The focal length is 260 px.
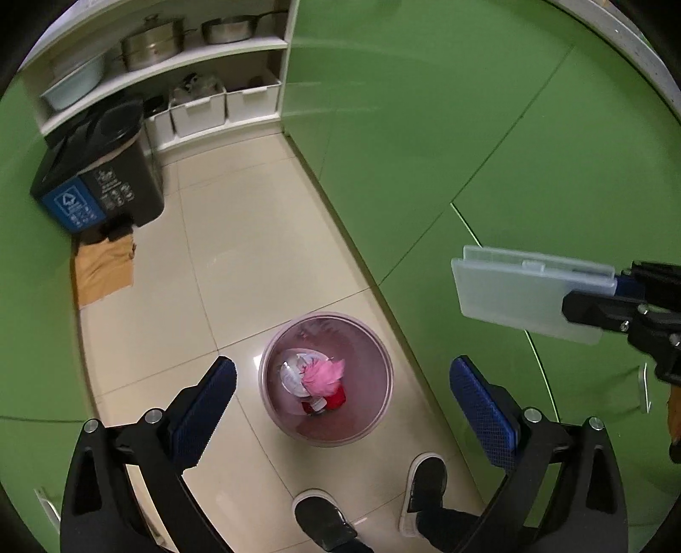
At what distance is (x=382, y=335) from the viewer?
2.376ft

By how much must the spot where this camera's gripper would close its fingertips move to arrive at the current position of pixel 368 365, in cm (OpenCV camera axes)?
(4.5, 10.4, 32.5)

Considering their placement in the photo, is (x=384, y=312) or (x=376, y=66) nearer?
(x=376, y=66)

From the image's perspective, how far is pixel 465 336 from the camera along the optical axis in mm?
456

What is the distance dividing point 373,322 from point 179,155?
0.963 metres

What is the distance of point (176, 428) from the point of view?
0.061 m

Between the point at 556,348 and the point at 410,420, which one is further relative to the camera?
the point at 410,420

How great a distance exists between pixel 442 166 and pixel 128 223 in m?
0.921

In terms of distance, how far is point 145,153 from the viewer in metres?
0.521

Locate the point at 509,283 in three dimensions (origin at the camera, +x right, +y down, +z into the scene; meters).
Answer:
(0.089, -0.003, 0.121)

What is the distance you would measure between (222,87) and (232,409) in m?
1.069

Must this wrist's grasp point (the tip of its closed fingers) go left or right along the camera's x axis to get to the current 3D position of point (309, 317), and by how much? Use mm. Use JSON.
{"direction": "left", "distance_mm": 54}

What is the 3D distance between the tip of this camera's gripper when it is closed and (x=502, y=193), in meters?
0.306

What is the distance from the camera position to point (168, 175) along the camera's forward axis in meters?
0.767

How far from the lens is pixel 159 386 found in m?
0.532

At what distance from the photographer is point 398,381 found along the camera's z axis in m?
0.681

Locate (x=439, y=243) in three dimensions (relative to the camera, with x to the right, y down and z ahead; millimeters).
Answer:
(168, -79, 437)

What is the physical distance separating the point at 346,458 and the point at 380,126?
2.533ft

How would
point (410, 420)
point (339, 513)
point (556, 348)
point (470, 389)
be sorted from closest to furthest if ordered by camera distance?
point (470, 389) < point (556, 348) < point (339, 513) < point (410, 420)

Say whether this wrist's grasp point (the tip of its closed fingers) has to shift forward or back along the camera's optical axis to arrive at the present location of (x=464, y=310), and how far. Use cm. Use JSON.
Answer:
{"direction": "forward", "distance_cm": 2.8}

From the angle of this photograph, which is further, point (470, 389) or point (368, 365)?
point (368, 365)

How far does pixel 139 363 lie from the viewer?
1.758 feet

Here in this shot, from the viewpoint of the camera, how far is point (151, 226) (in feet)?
2.246

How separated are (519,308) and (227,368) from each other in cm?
15.0

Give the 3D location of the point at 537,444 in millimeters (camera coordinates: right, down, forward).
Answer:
(57, 46, 50)

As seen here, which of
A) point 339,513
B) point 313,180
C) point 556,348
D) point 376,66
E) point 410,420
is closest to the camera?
point 556,348

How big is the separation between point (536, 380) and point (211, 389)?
1.455 feet
